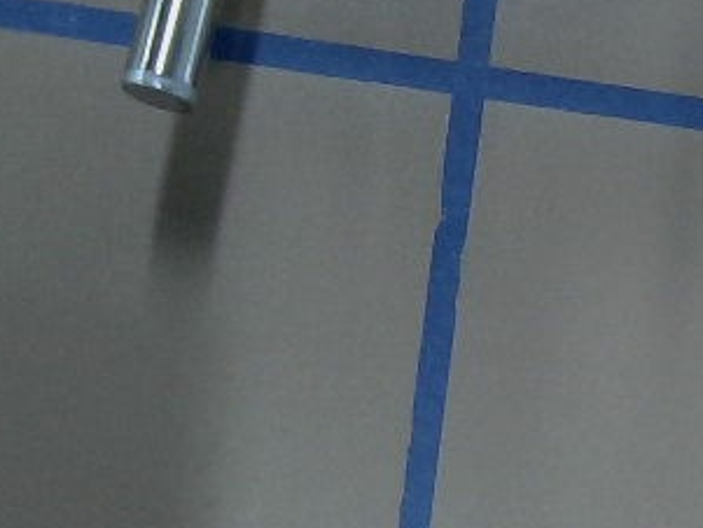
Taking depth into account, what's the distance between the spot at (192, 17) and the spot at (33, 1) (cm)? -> 7.7 centimetres
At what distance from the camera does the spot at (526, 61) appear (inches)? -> 13.2 inches
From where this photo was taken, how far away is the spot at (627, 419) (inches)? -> 12.9 inches
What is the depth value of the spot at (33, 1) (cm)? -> 33.8 centimetres
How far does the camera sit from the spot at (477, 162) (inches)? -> 13.1 inches
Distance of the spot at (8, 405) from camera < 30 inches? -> yes
